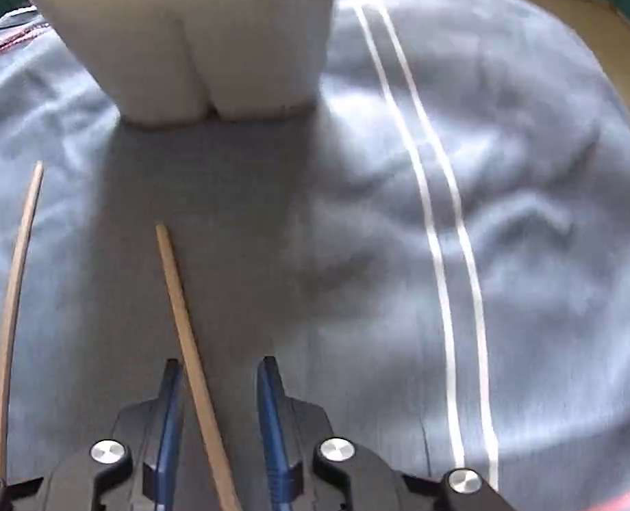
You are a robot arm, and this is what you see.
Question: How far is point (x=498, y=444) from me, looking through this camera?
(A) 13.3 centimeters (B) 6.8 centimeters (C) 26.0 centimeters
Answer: (A)

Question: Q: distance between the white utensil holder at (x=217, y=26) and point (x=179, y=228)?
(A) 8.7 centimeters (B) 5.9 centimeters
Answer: (A)

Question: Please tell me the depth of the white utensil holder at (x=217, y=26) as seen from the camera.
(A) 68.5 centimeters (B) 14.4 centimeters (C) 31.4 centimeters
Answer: (B)

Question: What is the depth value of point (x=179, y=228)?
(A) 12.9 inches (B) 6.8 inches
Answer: (B)

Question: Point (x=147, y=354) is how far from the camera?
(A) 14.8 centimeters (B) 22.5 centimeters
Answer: (A)

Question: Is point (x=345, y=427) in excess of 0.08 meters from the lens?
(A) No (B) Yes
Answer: (B)

